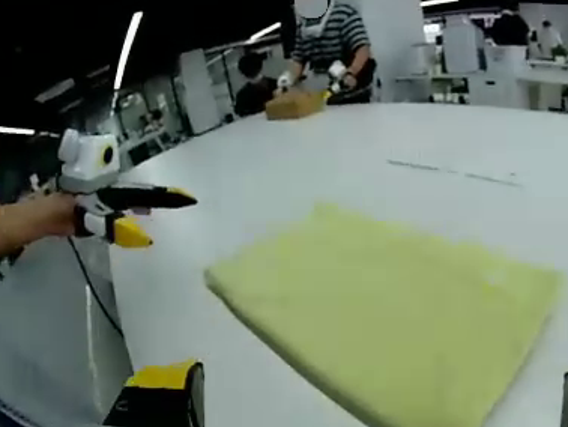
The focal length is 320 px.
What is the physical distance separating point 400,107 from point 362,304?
3.479 ft

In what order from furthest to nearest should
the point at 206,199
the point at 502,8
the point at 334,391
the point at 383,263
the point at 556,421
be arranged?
the point at 502,8, the point at 206,199, the point at 383,263, the point at 334,391, the point at 556,421

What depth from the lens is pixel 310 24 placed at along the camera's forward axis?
1.55m

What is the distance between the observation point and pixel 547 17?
3.64 metres

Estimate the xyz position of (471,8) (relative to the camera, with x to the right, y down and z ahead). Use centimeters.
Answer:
(330.2, -417.6, 450.5)

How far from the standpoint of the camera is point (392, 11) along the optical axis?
8.282 ft

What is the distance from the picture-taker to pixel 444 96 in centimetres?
280.5

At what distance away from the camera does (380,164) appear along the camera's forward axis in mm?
623

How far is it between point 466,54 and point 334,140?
188.0 cm

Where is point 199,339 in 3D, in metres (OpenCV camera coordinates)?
(-0.099, 0.132, 0.321)

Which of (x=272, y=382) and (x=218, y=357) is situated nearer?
(x=272, y=382)

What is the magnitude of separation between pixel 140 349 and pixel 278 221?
289mm

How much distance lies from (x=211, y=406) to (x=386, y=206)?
35.8 centimetres

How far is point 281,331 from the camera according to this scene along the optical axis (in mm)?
296

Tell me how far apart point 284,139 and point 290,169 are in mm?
368

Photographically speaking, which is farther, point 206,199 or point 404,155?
point 206,199

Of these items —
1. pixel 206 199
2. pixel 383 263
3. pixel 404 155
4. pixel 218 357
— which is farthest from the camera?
pixel 206 199

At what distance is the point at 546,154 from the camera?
46.7 cm

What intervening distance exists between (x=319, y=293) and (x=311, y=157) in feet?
1.72

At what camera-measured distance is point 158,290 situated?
1.433ft

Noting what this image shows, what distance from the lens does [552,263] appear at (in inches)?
9.44

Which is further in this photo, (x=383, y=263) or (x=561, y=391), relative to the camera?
(x=383, y=263)

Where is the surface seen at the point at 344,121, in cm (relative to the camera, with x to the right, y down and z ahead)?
(21.3, -34.3, 112.8)
